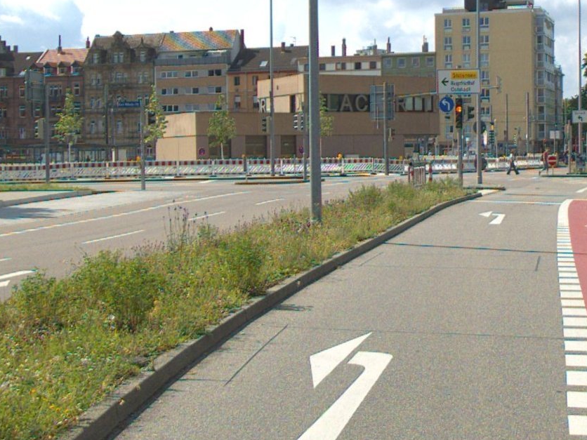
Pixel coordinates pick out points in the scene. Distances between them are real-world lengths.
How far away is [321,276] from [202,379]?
672 cm

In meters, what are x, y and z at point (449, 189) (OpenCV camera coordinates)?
(4.79, -0.87, 34.51)

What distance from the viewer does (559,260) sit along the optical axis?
1640 cm

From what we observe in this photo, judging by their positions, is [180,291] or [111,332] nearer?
[111,332]

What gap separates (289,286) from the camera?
12474mm

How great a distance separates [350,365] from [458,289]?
494cm

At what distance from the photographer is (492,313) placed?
10981 mm

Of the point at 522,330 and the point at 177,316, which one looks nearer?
the point at 177,316

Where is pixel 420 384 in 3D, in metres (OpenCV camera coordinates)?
(0.87, 1.07, 7.75)

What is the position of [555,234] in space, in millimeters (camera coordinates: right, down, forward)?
(4979, 282, 21267)

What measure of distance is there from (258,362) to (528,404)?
2.25 metres

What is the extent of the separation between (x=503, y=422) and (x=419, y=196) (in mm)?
25055

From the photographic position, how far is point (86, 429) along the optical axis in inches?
235

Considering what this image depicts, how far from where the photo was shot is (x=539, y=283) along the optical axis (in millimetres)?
13728

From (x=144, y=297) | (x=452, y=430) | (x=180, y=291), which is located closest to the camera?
(x=452, y=430)

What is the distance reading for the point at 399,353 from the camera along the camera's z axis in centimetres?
895

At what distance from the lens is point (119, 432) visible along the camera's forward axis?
6.38m

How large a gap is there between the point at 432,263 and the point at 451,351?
708 cm

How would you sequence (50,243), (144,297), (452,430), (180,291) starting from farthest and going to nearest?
(50,243) → (180,291) → (144,297) → (452,430)

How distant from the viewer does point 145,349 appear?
8.14 metres

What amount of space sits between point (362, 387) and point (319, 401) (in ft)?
1.92

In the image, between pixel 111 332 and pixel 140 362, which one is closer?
pixel 140 362

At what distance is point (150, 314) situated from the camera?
377 inches
